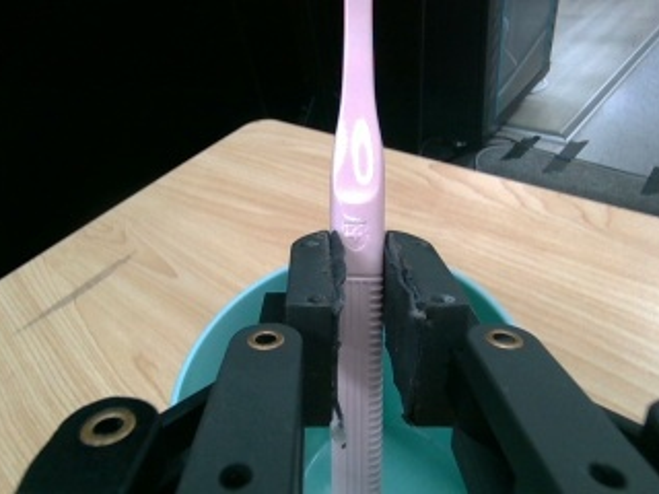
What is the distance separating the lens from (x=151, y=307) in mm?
283

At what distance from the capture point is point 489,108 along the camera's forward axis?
1.40m

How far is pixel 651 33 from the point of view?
6.454ft

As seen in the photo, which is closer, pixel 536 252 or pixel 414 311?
pixel 414 311

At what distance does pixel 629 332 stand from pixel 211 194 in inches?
11.81

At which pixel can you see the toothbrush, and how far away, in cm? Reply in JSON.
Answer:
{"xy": [359, 155], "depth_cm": 9.4}

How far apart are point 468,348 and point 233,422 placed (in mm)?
37

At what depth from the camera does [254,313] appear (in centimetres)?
13.8

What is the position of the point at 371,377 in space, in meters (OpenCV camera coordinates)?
(0.009, 0.029, 0.099)

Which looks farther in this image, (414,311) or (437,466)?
(437,466)

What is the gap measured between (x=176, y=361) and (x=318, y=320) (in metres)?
0.20

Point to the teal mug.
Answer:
(225, 330)

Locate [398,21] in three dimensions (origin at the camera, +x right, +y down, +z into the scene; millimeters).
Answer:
(179, -586, 1161)

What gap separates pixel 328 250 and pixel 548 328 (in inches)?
6.91

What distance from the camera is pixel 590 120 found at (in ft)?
5.07

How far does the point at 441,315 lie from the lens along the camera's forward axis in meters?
0.07

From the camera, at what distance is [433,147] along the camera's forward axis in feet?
4.94

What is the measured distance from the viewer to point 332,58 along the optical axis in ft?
4.07
